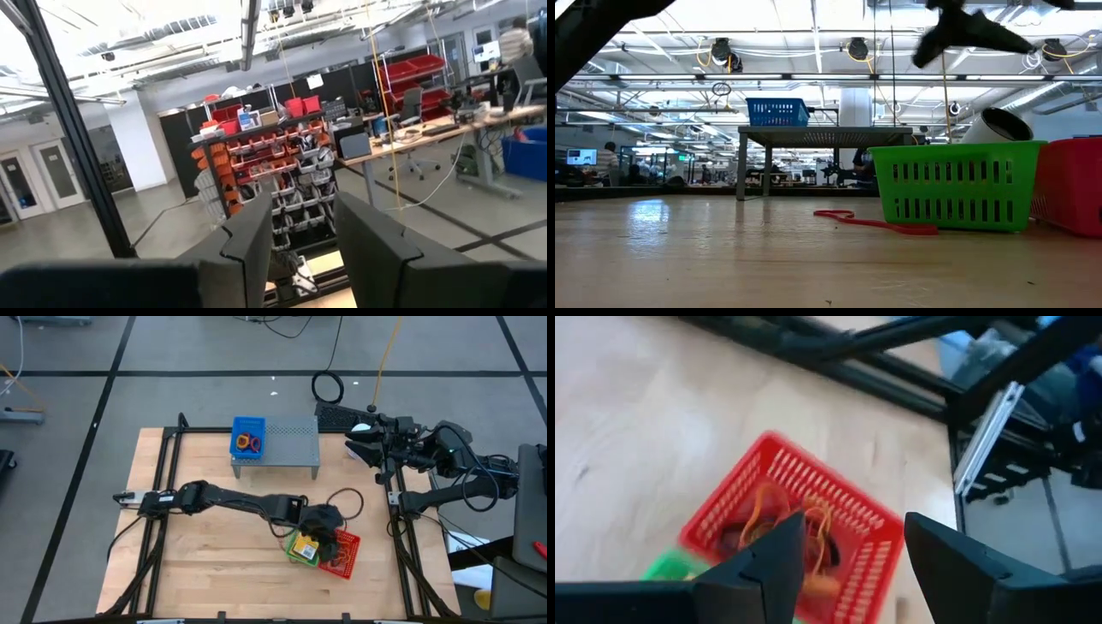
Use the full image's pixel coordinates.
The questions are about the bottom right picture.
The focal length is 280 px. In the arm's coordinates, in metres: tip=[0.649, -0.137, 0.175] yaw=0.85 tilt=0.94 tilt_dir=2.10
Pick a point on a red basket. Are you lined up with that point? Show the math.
Red basket: pixel (859, 533)
Where the gripper would land, going straight down: (771, 580)
Offset right in the picture: about 0.073 m
Offset up in the picture: about 0.041 m
Picture right, in the arm's axes = (cos(yaw), sin(yaw)) = (cos(0.85), sin(0.85)) = (0.660, 0.751)
Picture up, in the arm's axes = (-sin(yaw), cos(yaw)) = (-0.751, 0.660)
Move = offset right * picture right + offset up * picture up = 0.073 * (0.660, 0.751) + 0.041 * (-0.751, 0.660) = (0.017, 0.082) m
Goal = tip + move = (0.649, -0.137) + (0.017, 0.082) = (0.666, -0.055) m
Length of the move = sqrt(0.017^2 + 0.082^2) = 0.084 m
Lined up (within 0.02 m)? 0.084 >= 0.02, so no
